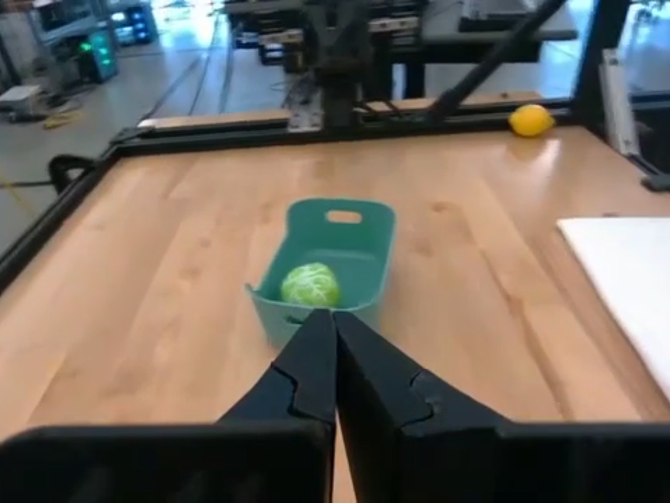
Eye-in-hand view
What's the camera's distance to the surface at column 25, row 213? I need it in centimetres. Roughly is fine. 225 centimetres
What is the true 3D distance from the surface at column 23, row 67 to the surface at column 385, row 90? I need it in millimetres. 4166 millimetres
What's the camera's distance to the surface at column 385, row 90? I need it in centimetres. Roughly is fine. 104 centimetres
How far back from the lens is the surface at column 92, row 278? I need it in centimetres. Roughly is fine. 45 centimetres
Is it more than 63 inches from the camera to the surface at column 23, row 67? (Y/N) Y
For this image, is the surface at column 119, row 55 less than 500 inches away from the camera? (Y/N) Y
